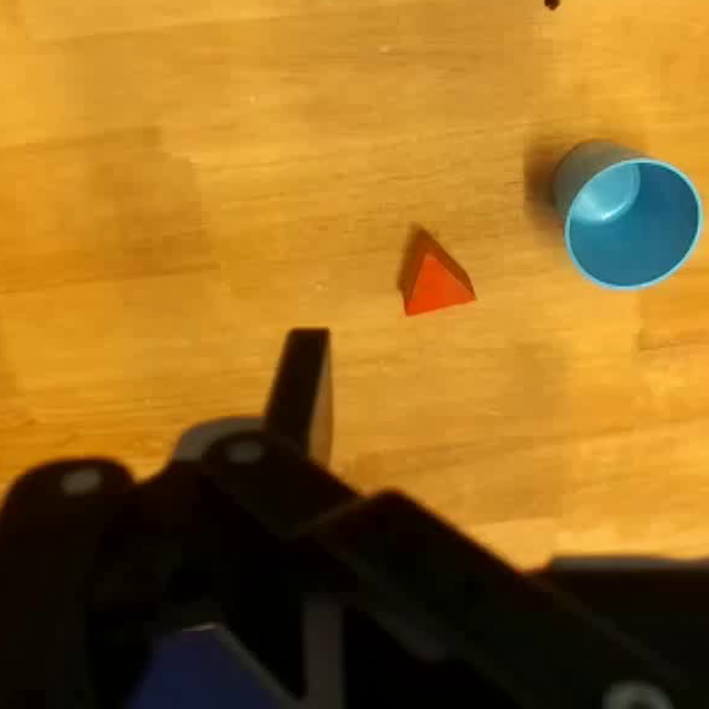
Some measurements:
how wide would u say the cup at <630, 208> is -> 8.7 cm.
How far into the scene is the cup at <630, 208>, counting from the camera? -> 58.3 cm.
